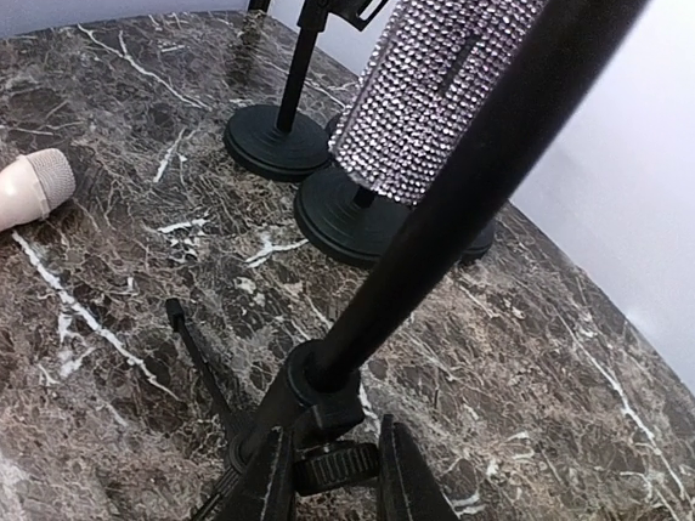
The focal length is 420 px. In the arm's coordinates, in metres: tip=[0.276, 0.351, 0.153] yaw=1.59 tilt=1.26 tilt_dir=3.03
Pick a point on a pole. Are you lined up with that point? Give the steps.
Pole: at (442, 230)
Going straight down, the gripper lands at: (335, 442)
Offset right in the image ~ -0.010 m, after correcting for the viewing angle (in raw pixels, the point is right of the landing spot)
Offset up in the image ~ 0.008 m
Image right, in the arm's axes = (cos(yaw), sin(yaw)) = (cos(1.59), sin(1.59)) = (-0.019, 1.000)
Image up, in the arm's axes = (-sin(yaw), cos(yaw)) = (-1.000, -0.019)
Move = offset right * image right + offset up * image up = -0.010 * (-0.019, 1.000) + 0.008 * (-1.000, -0.019) = (-0.008, -0.010) m
Target = tip + move = (0.276, 0.351) + (-0.008, -0.010) = (0.268, 0.341) m
Length of the move = sqrt((-0.008)**2 + (-0.010)**2) = 0.013 m
Lined up (within 0.02 m)? 0.013 < 0.02, so yes
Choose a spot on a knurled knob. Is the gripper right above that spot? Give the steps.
Knurled knob: at (335, 468)
Going straight down, the gripper lands at: (335, 442)
Offset right in the image ~ -0.007 m
Offset up in the image ~ -0.011 m
Image right, in the arm's axes = (cos(yaw), sin(yaw)) = (cos(1.59), sin(1.59)) = (-0.019, 1.000)
Image up, in the arm's axes = (-sin(yaw), cos(yaw)) = (-1.000, -0.019)
Move = offset right * image right + offset up * image up = -0.007 * (-0.019, 1.000) + (-0.011) * (-1.000, -0.019) = (0.011, -0.007) m
Target = tip + move = (0.276, 0.351) + (0.011, -0.007) = (0.287, 0.344) m
Length of the move = sqrt(0.011**2 + (-0.007)**2) = 0.013 m
Lined up (within 0.02 m)? 0.013 < 0.02, so yes
